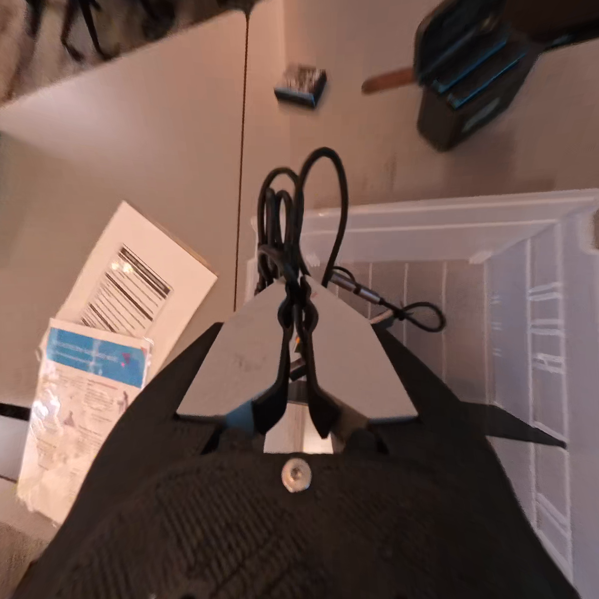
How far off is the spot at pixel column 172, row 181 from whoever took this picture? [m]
Approx. 0.36 m.

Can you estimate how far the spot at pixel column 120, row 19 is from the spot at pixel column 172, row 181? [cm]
Approx. 230 cm.

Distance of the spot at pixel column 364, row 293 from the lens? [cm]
Approx. 23 cm.

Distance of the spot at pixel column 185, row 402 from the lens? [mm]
Approx. 67 mm.

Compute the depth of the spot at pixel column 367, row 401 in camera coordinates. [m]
Approx. 0.07 m.

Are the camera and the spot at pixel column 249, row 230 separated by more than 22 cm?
Yes.

